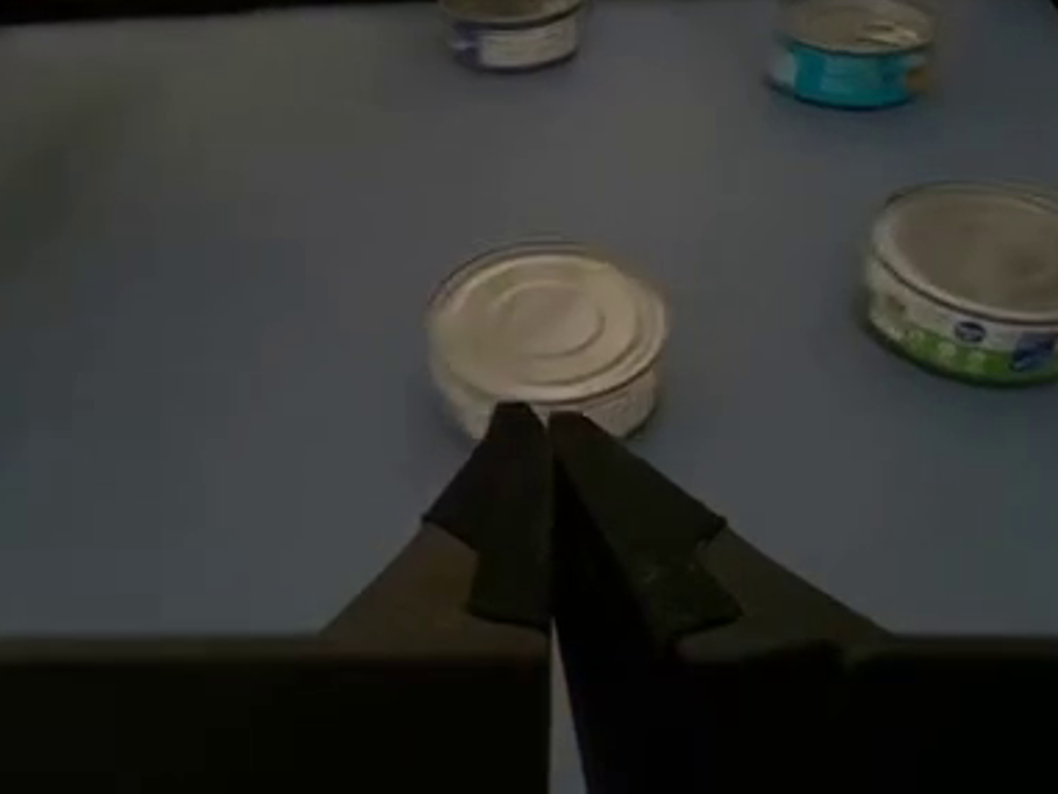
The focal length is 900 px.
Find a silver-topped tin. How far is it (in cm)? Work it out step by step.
Position in the image: (551, 337)
Endpoints: (429, 342), (668, 338)
Span in pixels = √((668 − 429)² + (342 − 338)²) = 239 px
Real span ≈ 8.1 cm
Depth = focal length × real span / span in pixels = 900 × 8.1 / 239 = 30.5 cm
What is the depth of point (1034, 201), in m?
0.343
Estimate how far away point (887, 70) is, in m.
0.452
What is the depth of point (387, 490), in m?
0.303
